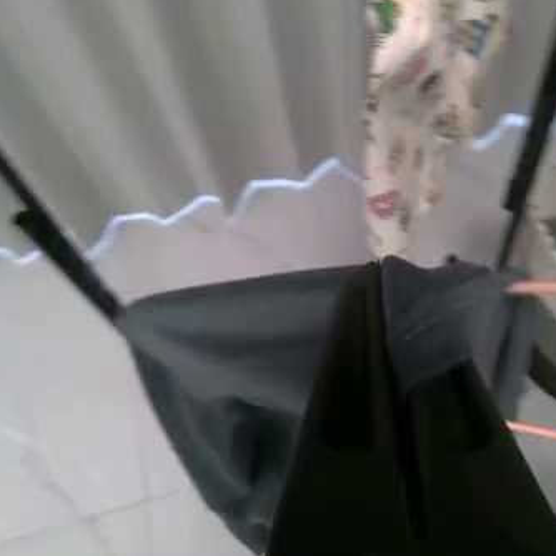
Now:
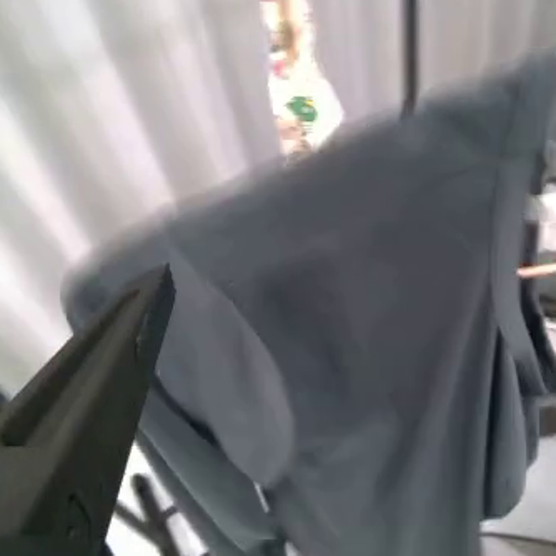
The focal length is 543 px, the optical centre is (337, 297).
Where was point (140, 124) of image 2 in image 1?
out of view
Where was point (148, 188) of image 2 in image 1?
[253, 53]
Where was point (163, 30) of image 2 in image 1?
out of view
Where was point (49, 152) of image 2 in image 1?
out of view
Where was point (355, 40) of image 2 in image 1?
out of view
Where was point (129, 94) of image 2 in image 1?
out of view
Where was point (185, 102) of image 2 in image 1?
out of view
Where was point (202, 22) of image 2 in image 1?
out of view
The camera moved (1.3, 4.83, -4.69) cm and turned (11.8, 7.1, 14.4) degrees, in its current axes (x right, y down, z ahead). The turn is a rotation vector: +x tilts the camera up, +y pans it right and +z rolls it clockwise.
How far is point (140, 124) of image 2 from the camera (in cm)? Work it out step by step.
Match in image 1: out of view, so can't triangulate
Depth by eye ≈ 119.5 cm
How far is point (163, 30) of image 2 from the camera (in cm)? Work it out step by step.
Match in image 1: out of view, so can't triangulate
Depth by eye ≈ 109.9 cm
